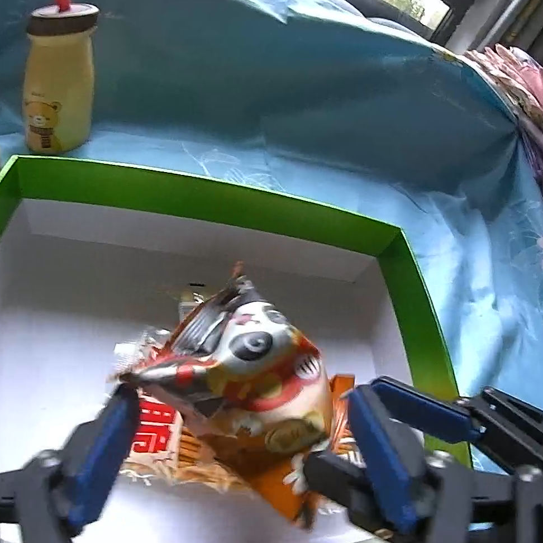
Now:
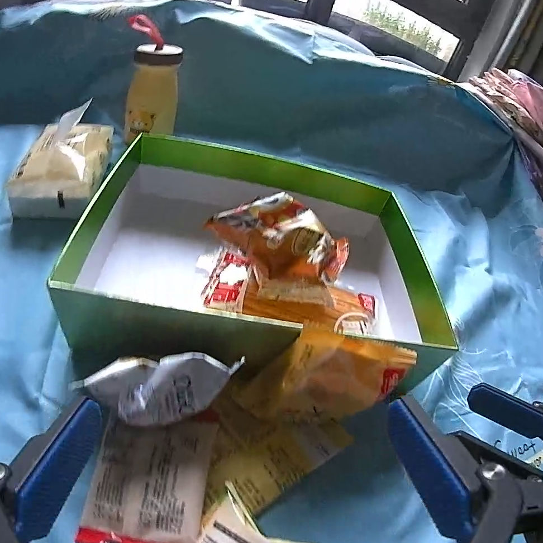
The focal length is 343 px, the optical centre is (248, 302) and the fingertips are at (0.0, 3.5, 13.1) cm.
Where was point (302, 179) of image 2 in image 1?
[263, 211]
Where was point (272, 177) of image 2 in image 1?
[218, 212]
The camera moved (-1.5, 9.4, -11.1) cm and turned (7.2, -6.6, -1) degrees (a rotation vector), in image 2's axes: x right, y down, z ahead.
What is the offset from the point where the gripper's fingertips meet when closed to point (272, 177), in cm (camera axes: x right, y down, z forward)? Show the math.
Same point in image 1: (218, 212)
Lens distortion: small
With the camera's turn undone = (218, 212) rotated by (-7.2, 6.6, 1) degrees = (259, 257)
Shift in y = 257 - 177 = 80 px
Pixels from centre = 257 - 302 = -45 px
Depth = (focal length × move down - pixels from centre × move ahead) / shift = (343 × 9.4 - (-45) × (-11.1)) / 80 = (3224.2 - 499.5) / 80 = 2724.7 / 80 = 34.1 cm
Right of the camera ≈ 2.6 cm
Down from the camera ≈ -12.9 cm
From the fingertips = (right, down, depth) - fingertips = (2.6, -12.9, 34.1) - (0.0, 3.5, 13.1) = (2.6, -16.4, 21.0) cm
Between the fingers? no
